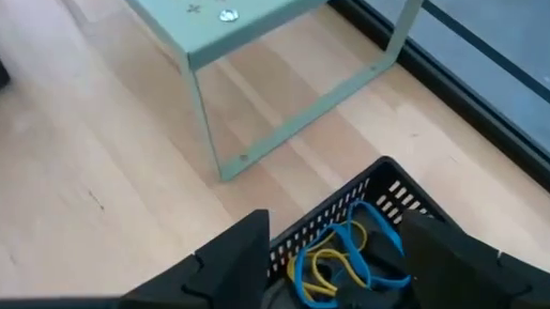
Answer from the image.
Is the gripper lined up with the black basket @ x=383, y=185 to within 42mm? no
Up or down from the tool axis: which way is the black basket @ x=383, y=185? down
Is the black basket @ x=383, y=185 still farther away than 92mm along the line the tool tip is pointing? yes
